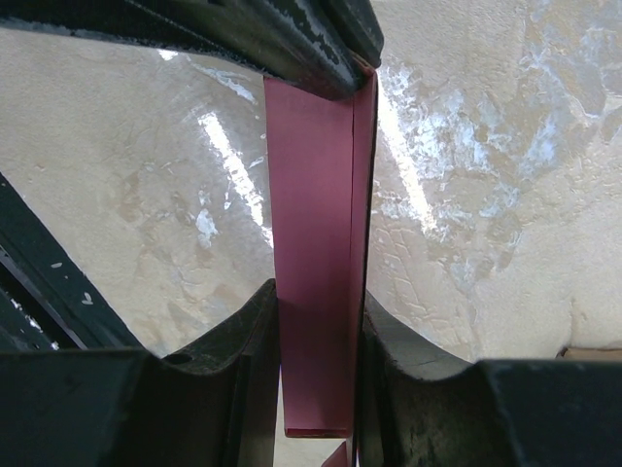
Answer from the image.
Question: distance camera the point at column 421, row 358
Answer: 72 mm

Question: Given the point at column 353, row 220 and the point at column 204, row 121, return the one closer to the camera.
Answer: the point at column 353, row 220

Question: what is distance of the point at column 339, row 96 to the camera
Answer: 82 mm

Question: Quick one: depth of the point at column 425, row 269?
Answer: 208 mm

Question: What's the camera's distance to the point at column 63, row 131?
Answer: 173 mm

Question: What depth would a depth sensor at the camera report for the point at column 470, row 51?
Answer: 166 mm

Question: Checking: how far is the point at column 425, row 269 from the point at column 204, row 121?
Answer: 135 mm

